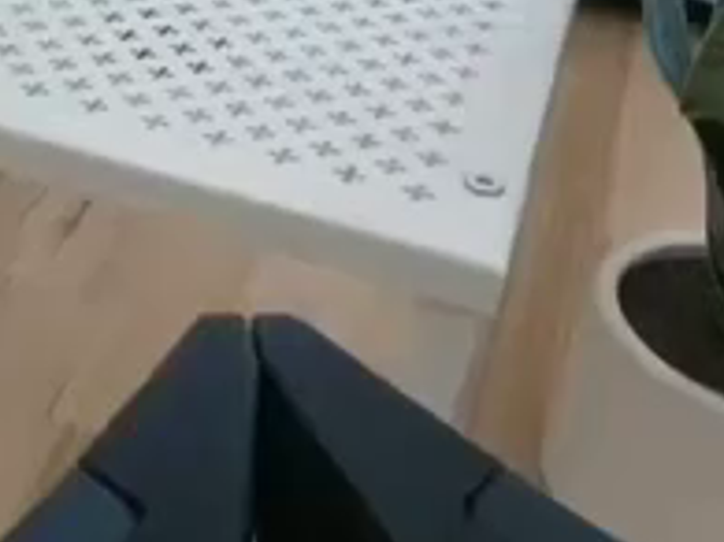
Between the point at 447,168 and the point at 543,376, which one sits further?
the point at 543,376

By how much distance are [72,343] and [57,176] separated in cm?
18.3

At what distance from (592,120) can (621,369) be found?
292 mm

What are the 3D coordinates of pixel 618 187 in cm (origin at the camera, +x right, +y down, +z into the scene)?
(11.7, -4.1, 59.7)

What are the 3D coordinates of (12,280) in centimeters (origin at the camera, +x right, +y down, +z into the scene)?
(-13.6, 0.4, 45.4)

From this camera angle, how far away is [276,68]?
303 mm

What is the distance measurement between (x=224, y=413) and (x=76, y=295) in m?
0.386

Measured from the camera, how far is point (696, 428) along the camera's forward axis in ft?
1.209

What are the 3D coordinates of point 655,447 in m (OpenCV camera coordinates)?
(0.083, 0.051, 0.377)

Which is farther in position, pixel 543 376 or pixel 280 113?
pixel 543 376

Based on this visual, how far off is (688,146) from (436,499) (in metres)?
0.598

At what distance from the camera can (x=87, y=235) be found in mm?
485

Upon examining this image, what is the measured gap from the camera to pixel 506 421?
452mm

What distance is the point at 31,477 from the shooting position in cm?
38.1

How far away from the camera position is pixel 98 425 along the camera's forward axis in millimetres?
405

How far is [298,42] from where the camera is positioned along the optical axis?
0.317 metres

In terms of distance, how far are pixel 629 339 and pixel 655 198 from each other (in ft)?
0.753

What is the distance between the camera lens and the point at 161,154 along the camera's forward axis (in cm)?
26.0

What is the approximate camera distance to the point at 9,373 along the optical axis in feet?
1.365
